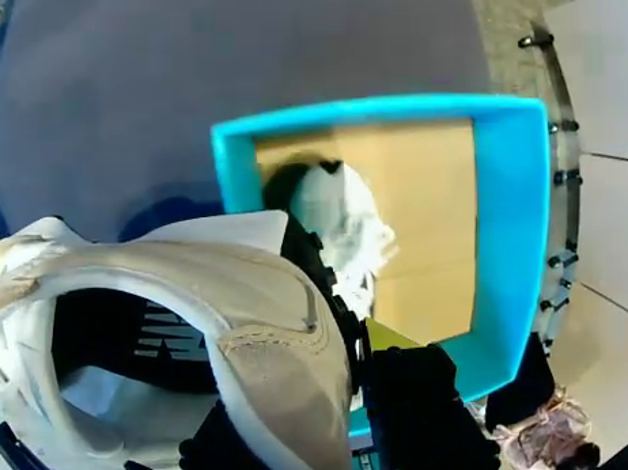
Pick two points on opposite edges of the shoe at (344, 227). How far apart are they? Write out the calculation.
Physical span ≈ 13.3 cm
Opposite edges: (312, 167), (375, 283)
Span in the image = √((375 - 312)² + (283 - 167)²) = 132 px
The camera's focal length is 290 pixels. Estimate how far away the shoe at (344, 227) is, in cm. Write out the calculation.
Distance = focal length · physical span / span in the image = 290 · 13.3 / 132 = 29.2 cm
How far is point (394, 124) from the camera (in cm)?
33.5
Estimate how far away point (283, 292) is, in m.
0.087
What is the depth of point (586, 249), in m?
1.269
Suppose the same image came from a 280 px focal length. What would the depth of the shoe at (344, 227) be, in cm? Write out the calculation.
Distance = focal length · physical span / span in the image = 280 · 13.3 / 132 = 28.2 cm
